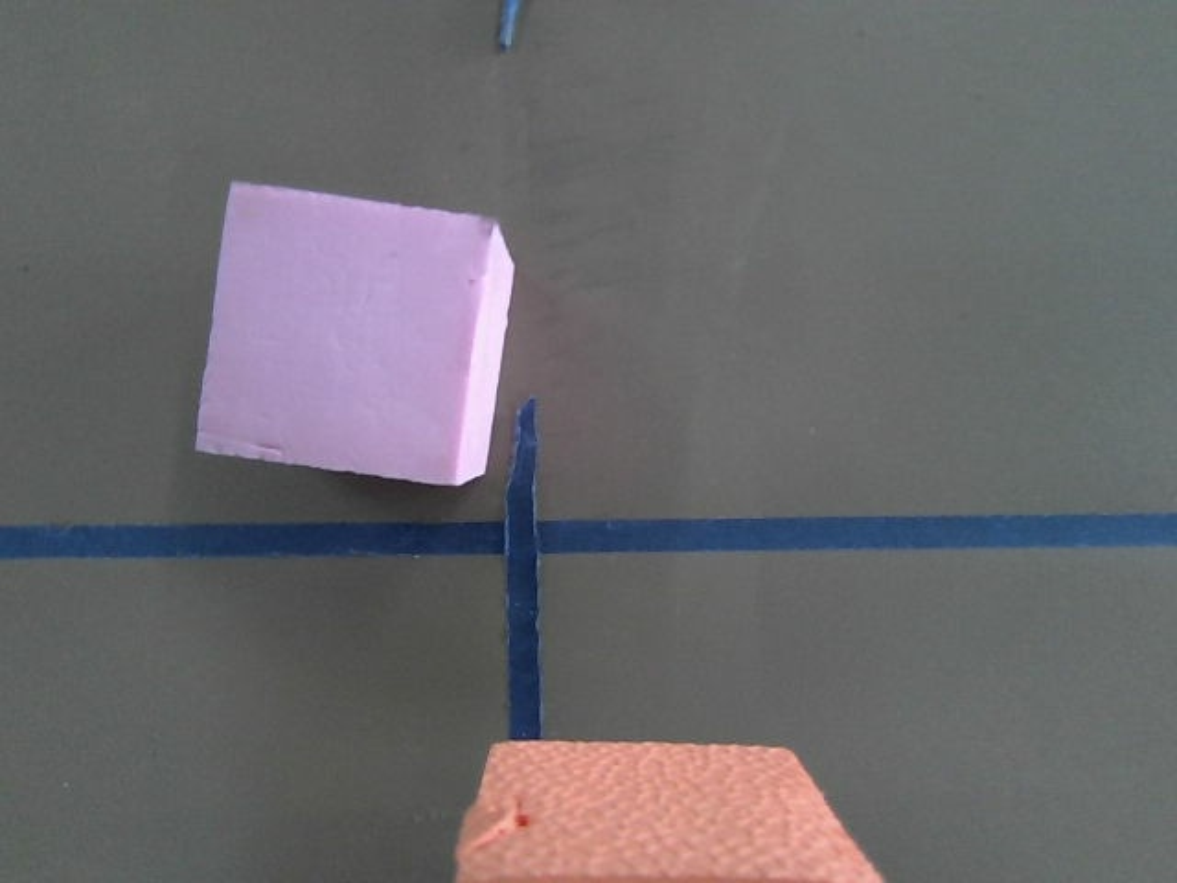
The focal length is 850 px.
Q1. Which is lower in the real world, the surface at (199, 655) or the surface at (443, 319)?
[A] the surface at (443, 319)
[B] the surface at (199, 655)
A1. B

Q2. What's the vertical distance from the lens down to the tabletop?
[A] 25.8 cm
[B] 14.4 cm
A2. A

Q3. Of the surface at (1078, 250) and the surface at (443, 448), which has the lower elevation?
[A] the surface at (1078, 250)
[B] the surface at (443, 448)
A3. A

